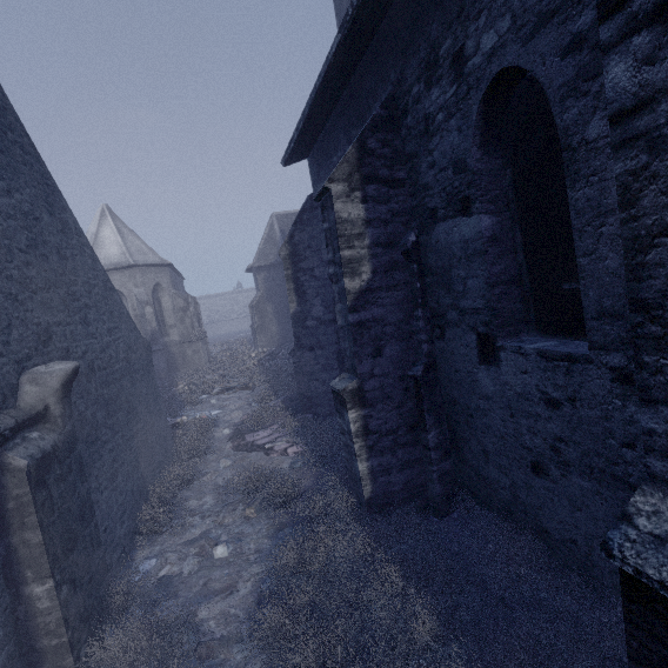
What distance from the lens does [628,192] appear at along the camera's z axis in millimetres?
1712

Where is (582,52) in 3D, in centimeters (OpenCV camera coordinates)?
(185, -211, 282)

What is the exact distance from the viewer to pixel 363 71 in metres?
6.02

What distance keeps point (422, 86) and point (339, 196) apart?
166 cm

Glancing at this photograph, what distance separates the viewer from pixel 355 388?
534 cm

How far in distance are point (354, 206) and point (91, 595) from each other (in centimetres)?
566

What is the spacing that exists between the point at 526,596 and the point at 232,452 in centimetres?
748

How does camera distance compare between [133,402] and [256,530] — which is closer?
[256,530]

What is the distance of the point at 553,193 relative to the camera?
3712mm

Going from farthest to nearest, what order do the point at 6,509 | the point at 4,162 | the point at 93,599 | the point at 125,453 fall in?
the point at 125,453
the point at 4,162
the point at 93,599
the point at 6,509

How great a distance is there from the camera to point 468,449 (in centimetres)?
532

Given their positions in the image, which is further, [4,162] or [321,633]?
[4,162]

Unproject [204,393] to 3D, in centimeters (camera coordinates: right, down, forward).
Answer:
(-607, 275, 1746)

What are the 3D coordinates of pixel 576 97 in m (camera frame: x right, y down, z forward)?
(1.88, -1.84, 2.92)

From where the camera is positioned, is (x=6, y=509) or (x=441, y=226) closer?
(x=6, y=509)

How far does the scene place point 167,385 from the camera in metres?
20.3

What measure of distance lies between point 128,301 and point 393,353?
22.0 meters

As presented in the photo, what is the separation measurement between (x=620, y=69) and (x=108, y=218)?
28.1 m

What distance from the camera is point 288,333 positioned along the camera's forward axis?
31.6 metres

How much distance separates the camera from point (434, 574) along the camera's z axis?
418 centimetres

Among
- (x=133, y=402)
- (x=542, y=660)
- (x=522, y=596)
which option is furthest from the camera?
(x=133, y=402)

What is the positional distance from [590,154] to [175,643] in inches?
231

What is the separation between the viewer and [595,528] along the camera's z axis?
11.7 ft
